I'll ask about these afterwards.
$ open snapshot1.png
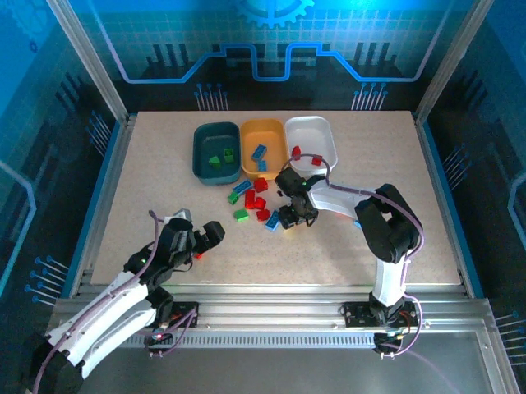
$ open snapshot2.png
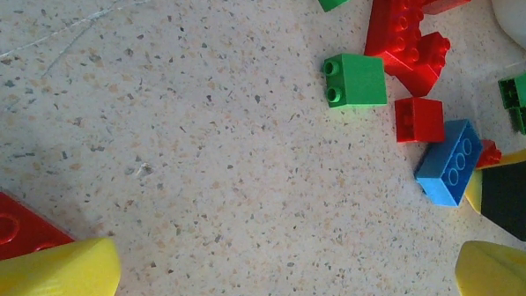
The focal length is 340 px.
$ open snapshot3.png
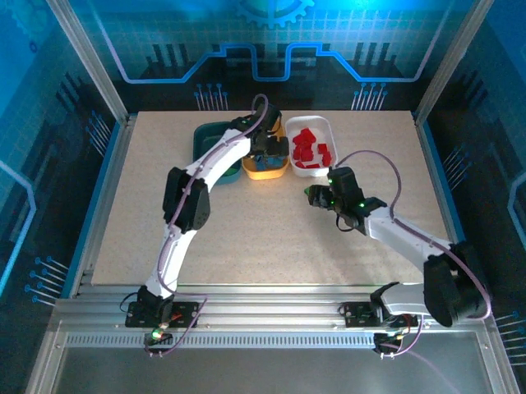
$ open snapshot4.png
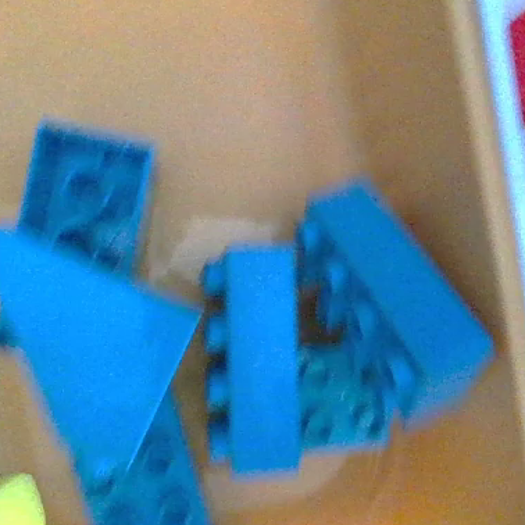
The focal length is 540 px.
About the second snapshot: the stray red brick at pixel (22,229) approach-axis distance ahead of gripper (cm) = 1.5
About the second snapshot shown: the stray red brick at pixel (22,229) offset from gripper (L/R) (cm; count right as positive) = -8.6
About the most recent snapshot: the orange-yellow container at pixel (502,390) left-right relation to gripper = right
